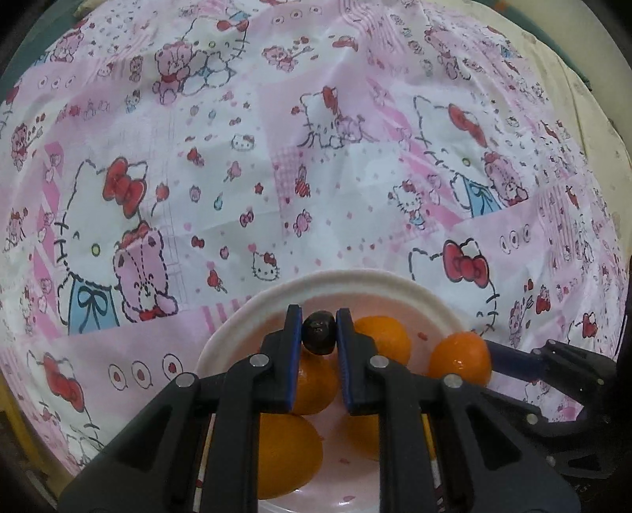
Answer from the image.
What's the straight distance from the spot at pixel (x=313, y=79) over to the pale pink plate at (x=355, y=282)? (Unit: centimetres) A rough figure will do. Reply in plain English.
Taking depth into account, the spot at pixel (x=313, y=79) and the pale pink plate at (x=355, y=282) are 16 cm apart.
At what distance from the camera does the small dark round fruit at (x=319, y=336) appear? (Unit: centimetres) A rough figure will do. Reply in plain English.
The z-distance from the camera to the small dark round fruit at (x=319, y=336) is 11 cm.
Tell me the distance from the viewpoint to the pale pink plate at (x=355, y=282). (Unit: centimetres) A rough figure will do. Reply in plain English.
From where the picture was taken, the pale pink plate at (x=355, y=282) is about 14 cm away.
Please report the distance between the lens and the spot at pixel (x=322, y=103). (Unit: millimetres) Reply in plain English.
In camera coordinates, the spot at pixel (x=322, y=103) has a depth of 155 mm.
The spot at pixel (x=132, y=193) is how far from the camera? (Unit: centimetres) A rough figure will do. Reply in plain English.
From the viewpoint of this photo, the spot at pixel (x=132, y=193) is 13 cm away.
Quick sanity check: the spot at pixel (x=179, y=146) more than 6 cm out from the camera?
Yes.
